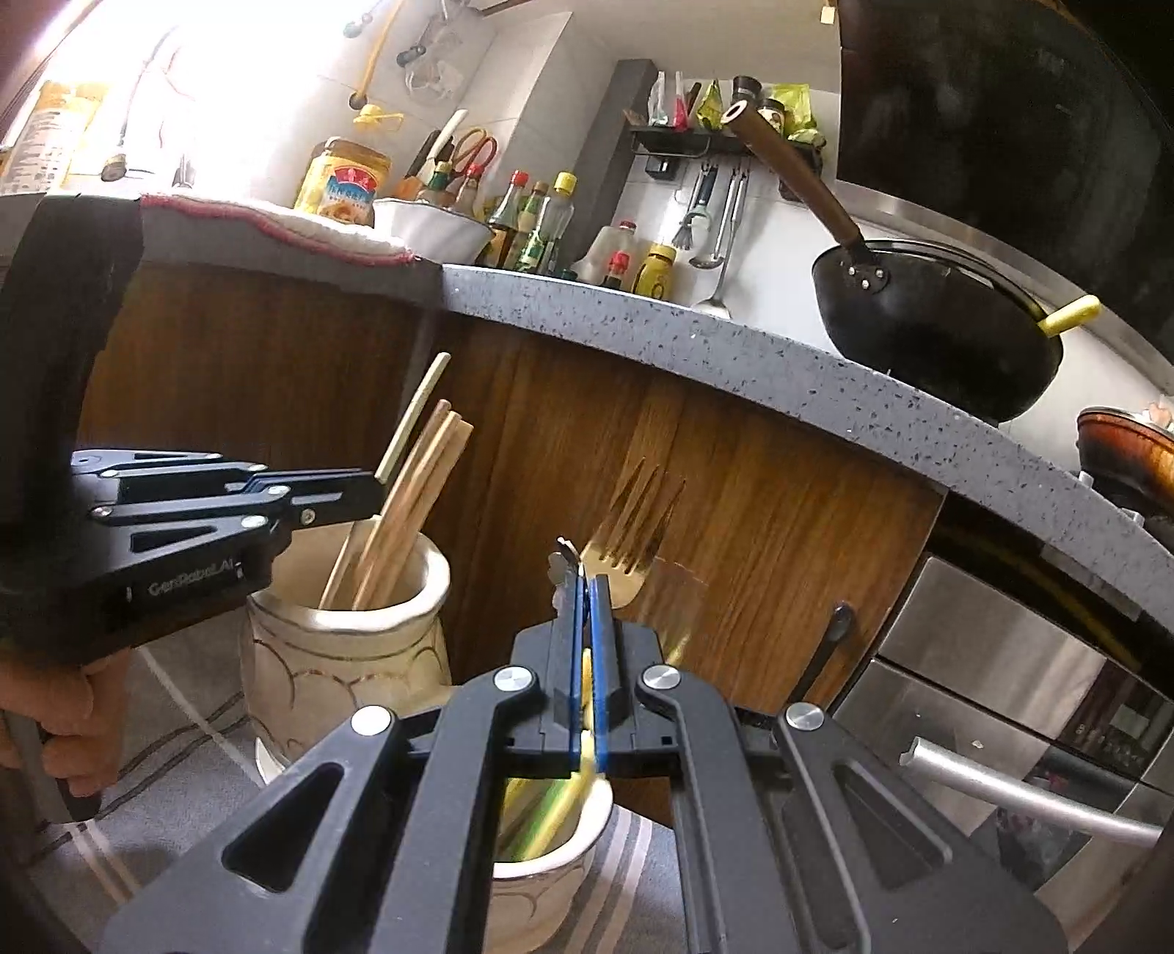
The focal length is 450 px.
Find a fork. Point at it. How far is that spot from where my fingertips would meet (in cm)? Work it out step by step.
Where the fingertips would meet: pixel (585, 605), depth ≈ 12.9 cm
Fork: pixel (621, 548), depth ≈ 17.2 cm
Forward = object depth - fingertip depth = 17.2 - 12.9 = 4.3 cm
Right of the fingertips ≈ 1.4 cm
Down from the fingertips ≈ -1.1 cm
Distance = sqrt(forward^2 + right^2 + down^2) = sqrt(4.3^2 + 1.4^2 + (-1.1)^2) = 4.7 cm
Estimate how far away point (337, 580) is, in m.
0.170
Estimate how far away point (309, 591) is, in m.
0.168
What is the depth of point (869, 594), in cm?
23.7
